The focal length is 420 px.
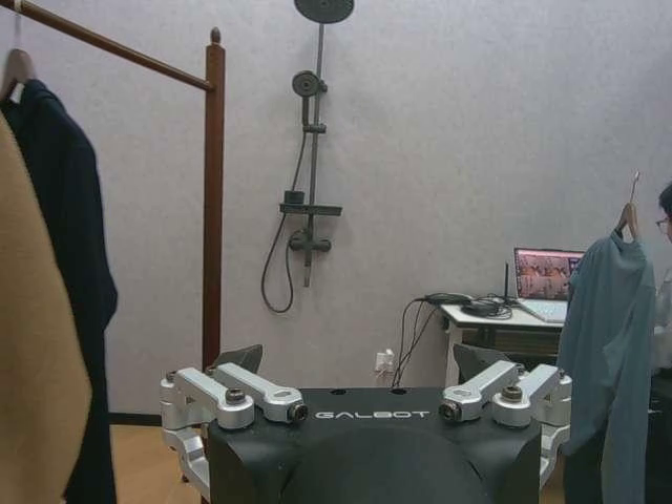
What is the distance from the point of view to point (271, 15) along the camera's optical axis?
6.158 ft

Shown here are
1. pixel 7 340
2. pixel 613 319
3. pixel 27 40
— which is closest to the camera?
pixel 7 340

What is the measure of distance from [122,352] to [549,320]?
193.4 centimetres

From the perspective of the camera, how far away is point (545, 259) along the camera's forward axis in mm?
1822

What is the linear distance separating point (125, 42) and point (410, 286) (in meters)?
1.732

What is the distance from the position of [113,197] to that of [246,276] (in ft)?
2.396

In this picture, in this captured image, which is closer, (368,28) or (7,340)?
(7,340)

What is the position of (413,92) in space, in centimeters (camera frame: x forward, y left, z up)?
(191.9, -34.8, 77.6)

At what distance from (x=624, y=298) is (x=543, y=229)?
979 mm

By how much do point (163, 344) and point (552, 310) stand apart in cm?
177.2

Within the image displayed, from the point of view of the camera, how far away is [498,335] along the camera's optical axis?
1573 millimetres

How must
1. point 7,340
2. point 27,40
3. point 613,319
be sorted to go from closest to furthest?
point 7,340
point 613,319
point 27,40

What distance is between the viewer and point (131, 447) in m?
1.877

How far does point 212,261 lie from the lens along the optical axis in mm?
1134

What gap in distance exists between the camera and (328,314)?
6.643 ft

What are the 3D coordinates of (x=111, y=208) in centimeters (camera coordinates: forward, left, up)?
(195.8, 108.0, 24.3)

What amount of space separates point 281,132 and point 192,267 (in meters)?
0.770

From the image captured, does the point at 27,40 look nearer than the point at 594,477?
No

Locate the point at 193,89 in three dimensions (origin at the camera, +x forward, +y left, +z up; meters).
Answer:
(1.881, 0.662, 0.777)

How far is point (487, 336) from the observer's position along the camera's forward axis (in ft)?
5.191

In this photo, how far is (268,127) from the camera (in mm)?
1929

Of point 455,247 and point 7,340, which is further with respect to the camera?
point 455,247

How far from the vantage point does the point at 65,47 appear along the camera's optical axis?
6.182 feet
